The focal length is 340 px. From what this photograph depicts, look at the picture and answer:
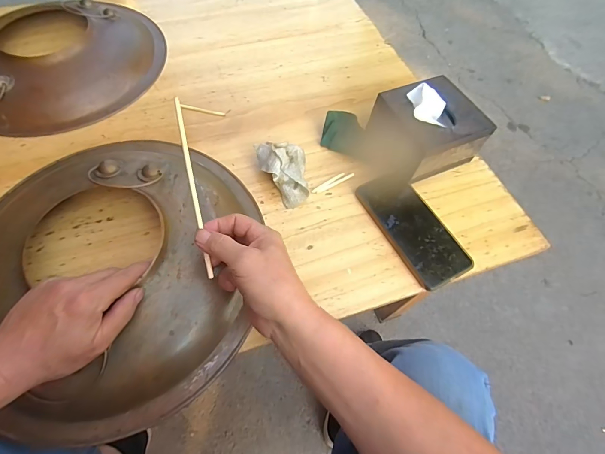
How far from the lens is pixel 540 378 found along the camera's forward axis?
0.884 meters

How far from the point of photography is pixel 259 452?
0.747 m

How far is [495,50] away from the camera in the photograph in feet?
4.944

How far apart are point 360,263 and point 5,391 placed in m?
0.363

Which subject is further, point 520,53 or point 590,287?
point 520,53

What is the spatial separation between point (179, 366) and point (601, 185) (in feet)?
4.635

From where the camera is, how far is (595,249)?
42.10 inches

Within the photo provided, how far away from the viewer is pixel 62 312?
285 mm

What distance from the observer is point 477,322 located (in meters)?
0.931

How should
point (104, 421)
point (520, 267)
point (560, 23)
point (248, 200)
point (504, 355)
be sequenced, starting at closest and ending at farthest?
1. point (104, 421)
2. point (248, 200)
3. point (504, 355)
4. point (520, 267)
5. point (560, 23)

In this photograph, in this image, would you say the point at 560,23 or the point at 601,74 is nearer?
the point at 601,74

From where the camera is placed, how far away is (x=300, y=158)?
47.6 cm

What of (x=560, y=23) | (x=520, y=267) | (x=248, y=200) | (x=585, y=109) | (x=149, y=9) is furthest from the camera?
(x=560, y=23)

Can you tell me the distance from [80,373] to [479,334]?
2.955 feet

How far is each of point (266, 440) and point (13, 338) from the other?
620 millimetres

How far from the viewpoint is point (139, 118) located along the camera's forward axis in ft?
1.701

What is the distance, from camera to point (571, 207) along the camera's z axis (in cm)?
113.8

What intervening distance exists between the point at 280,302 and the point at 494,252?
0.313 metres

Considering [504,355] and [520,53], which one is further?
[520,53]

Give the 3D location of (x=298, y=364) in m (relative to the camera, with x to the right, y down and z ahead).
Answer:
(-0.005, 0.120, 0.312)

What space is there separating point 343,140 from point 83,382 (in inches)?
17.03

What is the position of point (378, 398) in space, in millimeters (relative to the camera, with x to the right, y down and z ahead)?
(60, 137, 293)

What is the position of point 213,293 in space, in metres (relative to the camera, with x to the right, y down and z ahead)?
(-0.099, 0.071, 0.373)
